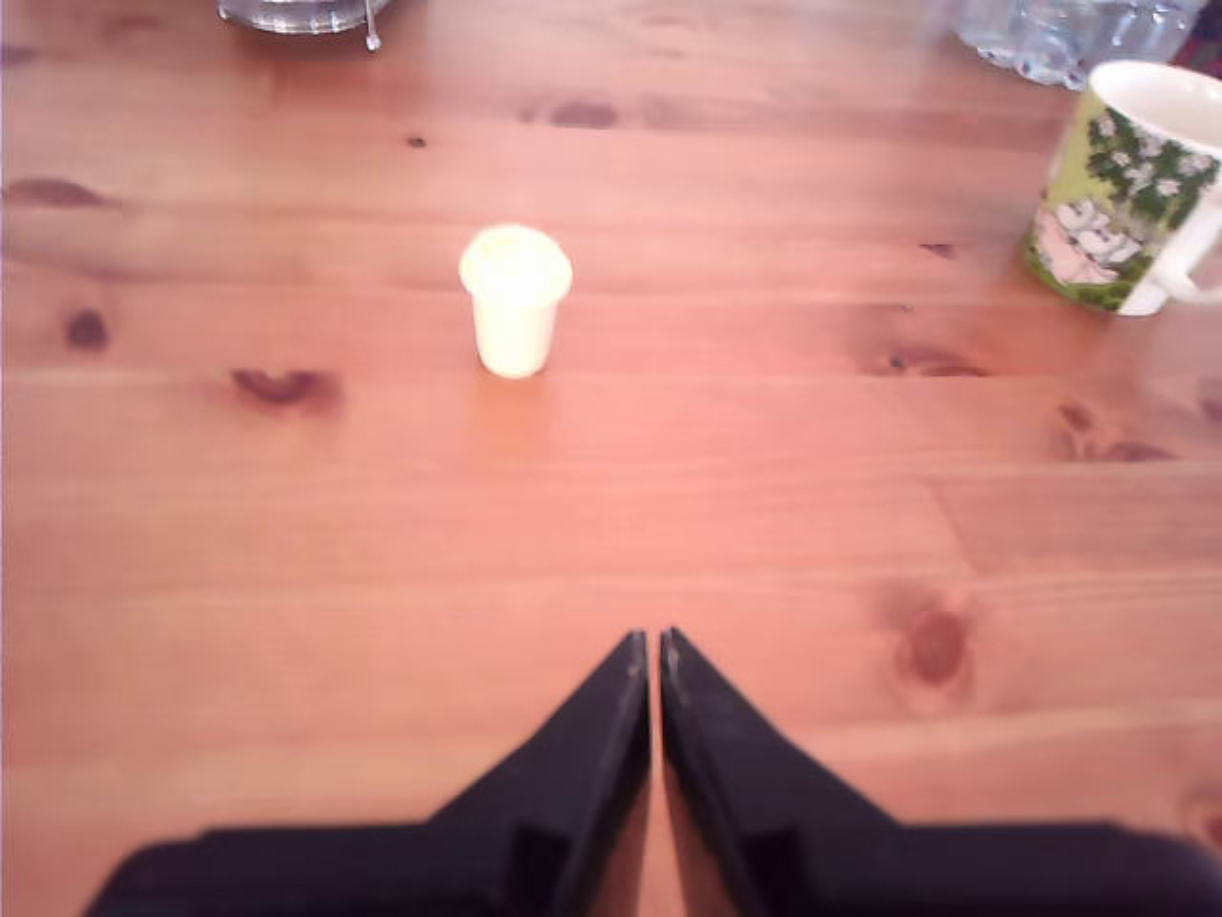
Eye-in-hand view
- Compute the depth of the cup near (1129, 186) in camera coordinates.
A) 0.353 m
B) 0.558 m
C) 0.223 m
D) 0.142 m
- A
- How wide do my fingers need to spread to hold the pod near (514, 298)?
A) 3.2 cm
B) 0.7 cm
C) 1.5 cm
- A
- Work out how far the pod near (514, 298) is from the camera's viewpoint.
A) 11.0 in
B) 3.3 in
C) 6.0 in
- A
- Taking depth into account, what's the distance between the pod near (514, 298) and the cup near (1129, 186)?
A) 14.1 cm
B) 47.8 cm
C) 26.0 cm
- C
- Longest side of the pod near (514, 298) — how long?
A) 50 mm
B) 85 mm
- A
